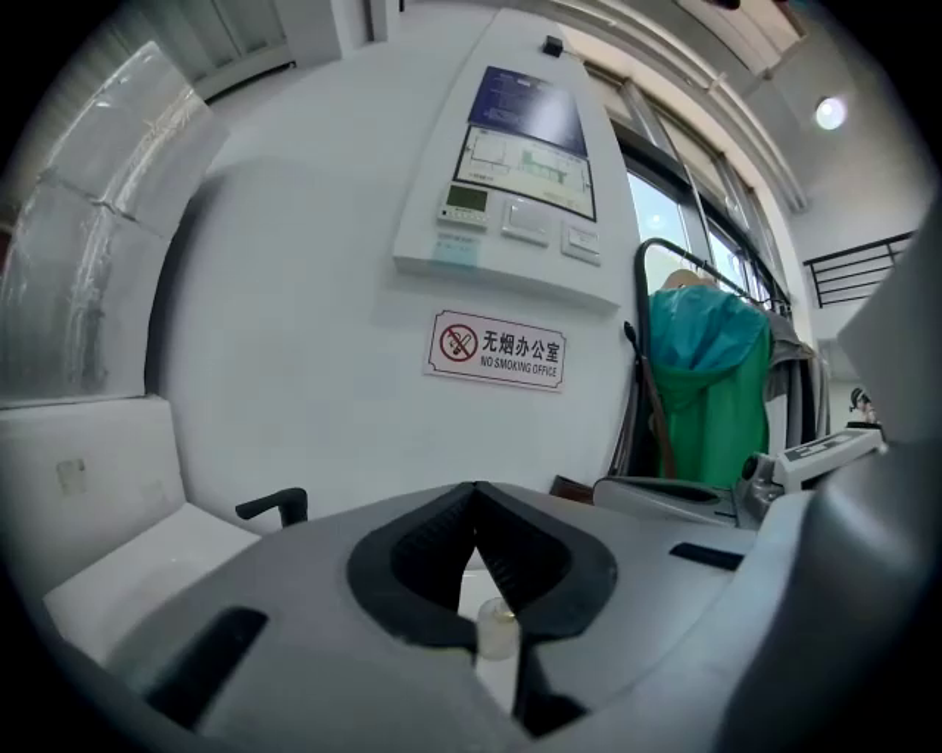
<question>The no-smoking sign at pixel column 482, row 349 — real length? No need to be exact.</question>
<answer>That's around 24 centimetres.</answer>
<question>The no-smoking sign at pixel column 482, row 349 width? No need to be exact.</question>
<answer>11 centimetres, roughly.</answer>
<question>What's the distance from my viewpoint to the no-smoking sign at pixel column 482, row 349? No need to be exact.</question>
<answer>38 centimetres.</answer>
